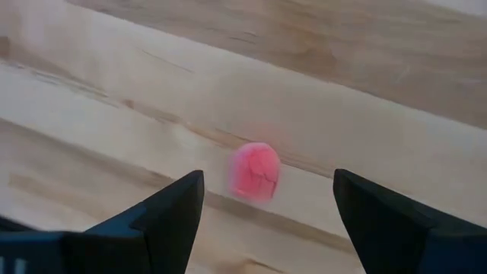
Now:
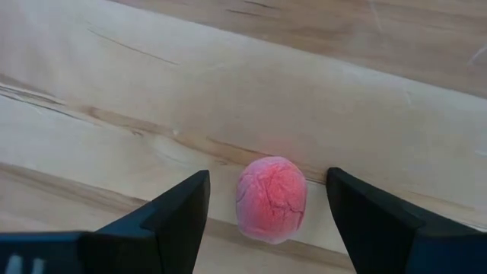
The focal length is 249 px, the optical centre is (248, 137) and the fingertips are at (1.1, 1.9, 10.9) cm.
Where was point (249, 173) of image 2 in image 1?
[238, 153]
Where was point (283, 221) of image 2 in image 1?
[259, 187]
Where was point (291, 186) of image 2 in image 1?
[268, 163]
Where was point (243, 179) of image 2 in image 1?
[234, 157]
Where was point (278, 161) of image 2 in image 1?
[259, 144]
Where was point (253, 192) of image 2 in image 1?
[239, 166]
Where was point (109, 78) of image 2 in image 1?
[144, 81]
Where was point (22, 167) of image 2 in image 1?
[72, 143]
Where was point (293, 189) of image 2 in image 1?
[270, 165]
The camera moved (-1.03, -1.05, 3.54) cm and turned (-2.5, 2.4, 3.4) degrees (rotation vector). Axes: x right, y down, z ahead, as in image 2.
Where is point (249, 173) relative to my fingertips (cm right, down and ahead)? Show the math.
Match in image 1: (238, 153)
Lens distortion: small
Without the rotation = (238, 153) rotated by (2.5, -2.4, -3.4) degrees = (228, 143)
Disparity in y = 143 - 173 = -30 px
Pixels from centre = 143 - 137 = 6 px
Depth = (focal length × move down - pixels from centre × move ahead) / disparity = (249 × (-1.05) - 6 × 3.54) / (-30) = (-261.45 - 21.24) / (-30) = -282.69 / (-30) = 9.4 cm
Right of the camera = (x - centre x) × depth / focal length = (249 - 248) × 9.4 / 249 = 0.0 cm
Down from the camera = (y - centre y) × depth / focal length = (173 - 137) × 9.4 / 249 = 1.4 cm
Offset = (right, down, depth) - fingertips = (0.0, 1.4, 9.4) - (1.1, 1.9, 10.9) = (-1.1, -0.5, -1.5) cm
If I closed now, would that point be between the fingertips? maybe
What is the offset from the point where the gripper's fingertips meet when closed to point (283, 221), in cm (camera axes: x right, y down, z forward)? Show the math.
Match in image 1: (259, 187)
Lens distortion: small
Without the rotation = (259, 187) rotated by (2.5, -2.4, -3.4) degrees = (251, 175)
Disparity in y = 175 - 221 = -46 px
Pixels from centre = 175 - 137 = 38 px
Depth = (focal length × move down - pixels from centre × move ahead) / disparity = (249 × (-1.05) - 38 × 3.54) / (-46) = (-261.45 - 134.52) / (-46) = -395.97 / (-46) = 8.6 cm
Right of the camera = (x - centre x) × depth / focal length = (283 - 248) × 8.6 / 249 = 1.2 cm
Down from the camera = (y - centre y) × depth / focal length = (221 - 137) × 8.6 / 249 = 2.9 cm
Offset = (right, down, depth) - fingertips = (1.2, 2.9, 8.6) - (1.1, 1.9, 10.9) = (0.1, 1.0, -2.3) cm
If I closed now, would that point be between the fingertips? maybe
